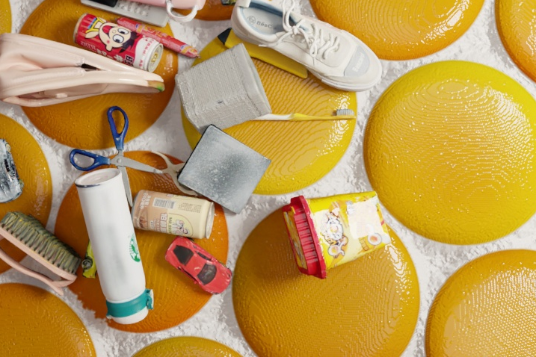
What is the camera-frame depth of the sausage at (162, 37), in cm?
108.3
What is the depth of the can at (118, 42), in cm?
107.2
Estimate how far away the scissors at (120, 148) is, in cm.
104.7
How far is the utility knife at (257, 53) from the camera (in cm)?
105.9
